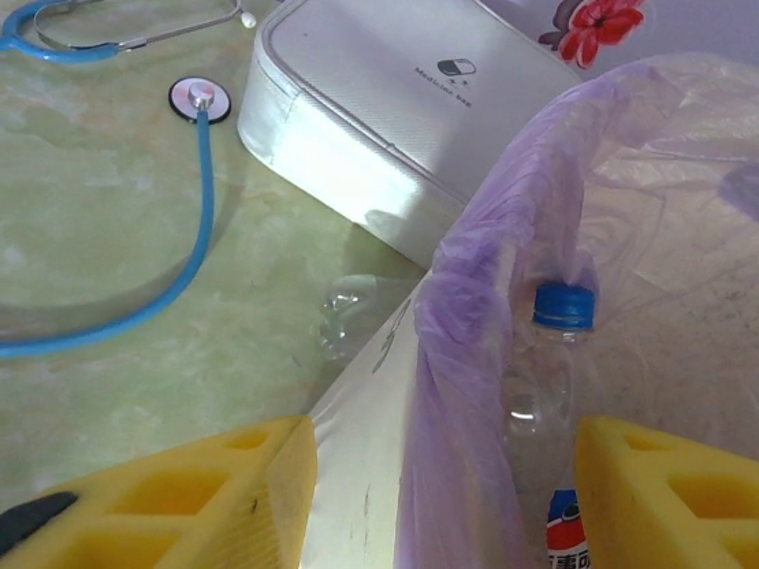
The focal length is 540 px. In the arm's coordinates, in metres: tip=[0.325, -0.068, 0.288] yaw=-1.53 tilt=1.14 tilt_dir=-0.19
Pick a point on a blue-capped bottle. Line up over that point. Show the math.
Blue-capped bottle: at (539, 378)
Going straight down, the gripper lands at: (226, 527)
Error right in the image: about 0.132 m
Error up in the image: about 0.071 m
Image right, in the arm's axes = (cos(yaw), sin(yaw)) = (cos(-1.53), sin(-1.53)) = (0.041, -0.999)
Image up, in the arm's axes = (-sin(yaw), cos(yaw)) = (0.999, 0.041)
Move = error right * image right + error up * image up = 0.132 * (0.041, -0.999) + 0.071 * (0.999, 0.041) = (0.076, -0.129) m
Goal = tip + move = (0.325, -0.068) + (0.076, -0.129) = (0.401, -0.197) m
Distance to move = sqrt(0.076^2 + (-0.129)^2) = 0.150 m
Already lined up (within 0.02 m)? 0.150 >= 0.02, so no
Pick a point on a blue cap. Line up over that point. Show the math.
Blue cap: at (564, 308)
Going straight down, the gripper lands at: (226, 527)
Error right in the image: about 0.121 m
Error up in the image: about 0.093 m
Image right, in the arm's axes = (cos(yaw), sin(yaw)) = (cos(-1.53), sin(-1.53)) = (0.041, -0.999)
Image up, in the arm's axes = (-sin(yaw), cos(yaw)) = (0.999, 0.041)
Move = error right * image right + error up * image up = 0.121 * (0.041, -0.999) + 0.093 * (0.999, 0.041) = (0.098, -0.117) m
Goal = tip + move = (0.325, -0.068) + (0.098, -0.117) = (0.423, -0.185) m
Distance to move = sqrt(0.098^2 + (-0.117)^2) = 0.153 m
Already lined up (within 0.02 m)? 0.153 >= 0.02, so no
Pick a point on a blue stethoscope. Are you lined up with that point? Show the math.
Blue stethoscope: at (198, 100)
Going straight down, the gripper lands at: (226, 527)
Error right in the image: about -0.086 m
Error up in the image: about 0.289 m
Image right, in the arm's axes = (cos(yaw), sin(yaw)) = (cos(-1.53), sin(-1.53)) = (0.041, -0.999)
Image up, in the arm's axes = (-sin(yaw), cos(yaw)) = (0.999, 0.041)
Move = error right * image right + error up * image up = -0.086 * (0.041, -0.999) + 0.289 * (0.999, 0.041) = (0.285, 0.098) m
Goal = tip + move = (0.325, -0.068) + (0.285, 0.098) = (0.610, 0.030) m
Distance to move = sqrt(0.285^2 + 0.098^2) = 0.301 m
Lined up (within 0.02 m)? 0.301 >= 0.02, so no
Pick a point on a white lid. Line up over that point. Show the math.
White lid: at (384, 38)
Going straight down, the gripper lands at: (226, 527)
Error right in the image: about 0.033 m
Error up in the image: about 0.332 m
Image right, in the arm's axes = (cos(yaw), sin(yaw)) = (cos(-1.53), sin(-1.53)) = (0.041, -0.999)
Image up, in the arm's axes = (-sin(yaw), cos(yaw)) = (0.999, 0.041)
Move = error right * image right + error up * image up = 0.033 * (0.041, -0.999) + 0.332 * (0.999, 0.041) = (0.333, -0.019) m
Goal = tip + move = (0.325, -0.068) + (0.333, -0.019) = (0.658, -0.087) m
Distance to move = sqrt(0.333^2 + (-0.019)^2) = 0.334 m
Already lined up (within 0.02 m)? 0.334 >= 0.02, so no
